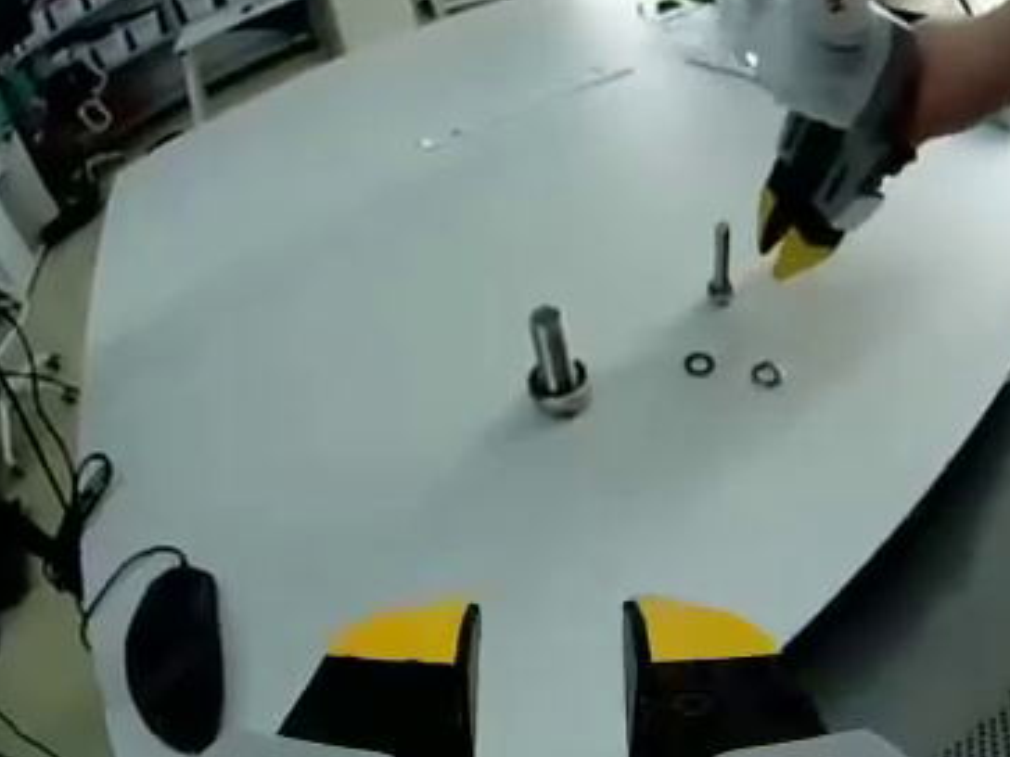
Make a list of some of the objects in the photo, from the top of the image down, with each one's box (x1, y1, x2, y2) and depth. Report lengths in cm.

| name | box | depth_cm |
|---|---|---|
| metal bolt | [529, 306, 579, 395] | 33.1 |
| black computer mouse | [125, 565, 223, 754] | 24.5 |

